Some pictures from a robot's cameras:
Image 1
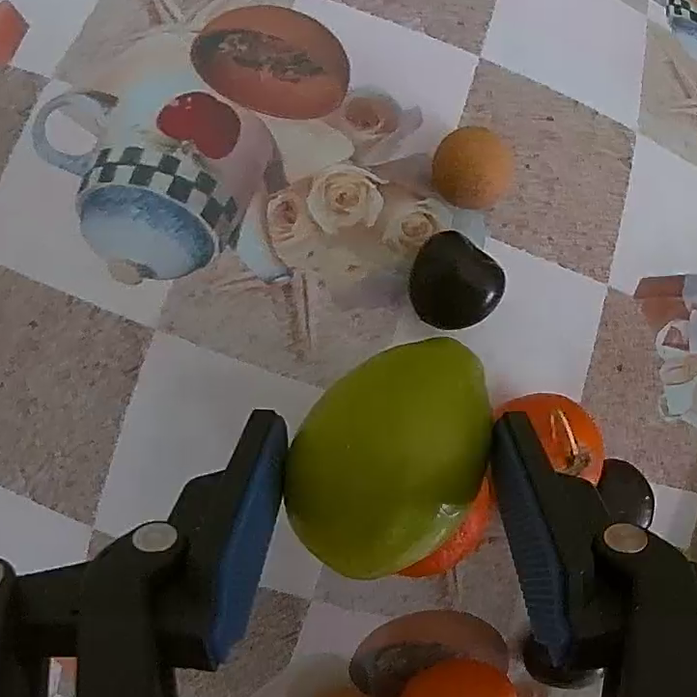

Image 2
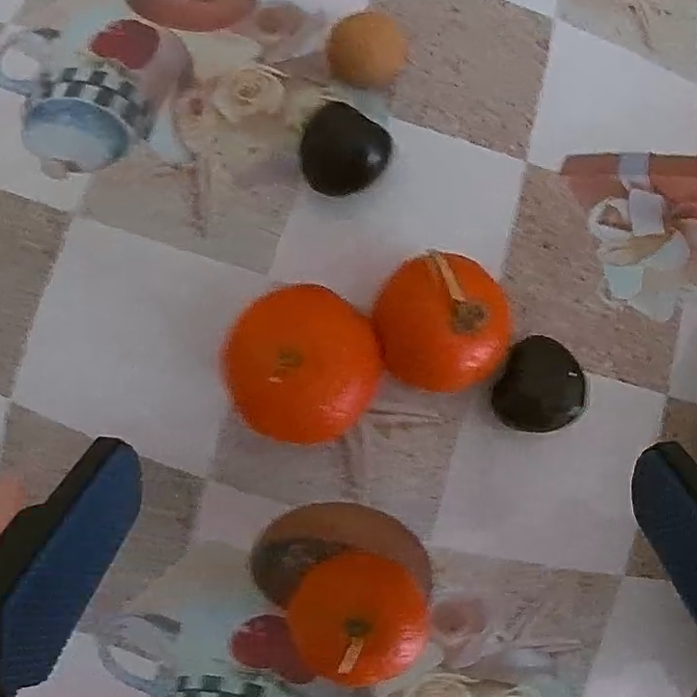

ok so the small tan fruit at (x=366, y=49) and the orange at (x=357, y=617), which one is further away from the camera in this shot The small tan fruit
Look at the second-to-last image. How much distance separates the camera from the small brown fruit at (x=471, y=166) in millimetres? 172 millimeters
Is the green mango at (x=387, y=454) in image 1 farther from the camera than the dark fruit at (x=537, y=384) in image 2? No
